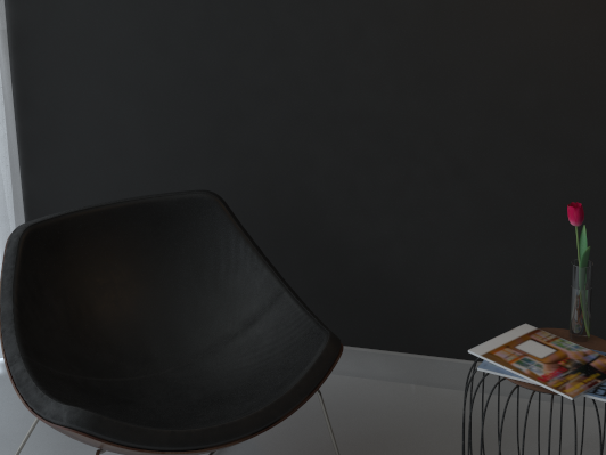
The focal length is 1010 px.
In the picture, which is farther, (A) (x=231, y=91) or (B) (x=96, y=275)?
(A) (x=231, y=91)

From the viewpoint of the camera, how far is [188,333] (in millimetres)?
2822

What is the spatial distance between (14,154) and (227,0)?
3.09ft

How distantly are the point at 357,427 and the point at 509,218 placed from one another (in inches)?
29.7

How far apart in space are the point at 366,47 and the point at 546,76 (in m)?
0.53

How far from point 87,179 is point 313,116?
0.84 meters

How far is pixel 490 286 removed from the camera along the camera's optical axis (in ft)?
10.00

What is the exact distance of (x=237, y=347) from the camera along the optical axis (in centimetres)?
277

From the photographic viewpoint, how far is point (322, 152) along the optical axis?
3.07 meters

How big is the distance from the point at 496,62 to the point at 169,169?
111 centimetres

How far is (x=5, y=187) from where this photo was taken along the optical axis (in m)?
3.33

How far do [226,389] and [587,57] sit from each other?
1318mm

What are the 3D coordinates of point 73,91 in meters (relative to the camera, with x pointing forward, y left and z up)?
(3.27, 0.75, 0.44)

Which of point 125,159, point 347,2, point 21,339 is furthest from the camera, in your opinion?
point 125,159

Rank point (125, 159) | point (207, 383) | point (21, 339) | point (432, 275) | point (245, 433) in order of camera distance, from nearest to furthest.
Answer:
point (245, 433) → point (21, 339) → point (207, 383) → point (432, 275) → point (125, 159)

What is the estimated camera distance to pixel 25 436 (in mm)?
2760

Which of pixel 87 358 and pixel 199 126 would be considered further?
pixel 199 126

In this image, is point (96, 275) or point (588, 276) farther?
point (96, 275)

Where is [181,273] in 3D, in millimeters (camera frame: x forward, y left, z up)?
(2893, 342, -126)

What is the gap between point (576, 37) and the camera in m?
2.71

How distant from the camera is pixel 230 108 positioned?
312 centimetres

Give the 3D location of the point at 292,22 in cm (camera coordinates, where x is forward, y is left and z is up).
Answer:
(296, 3, 61)

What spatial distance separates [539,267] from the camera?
2.98 meters
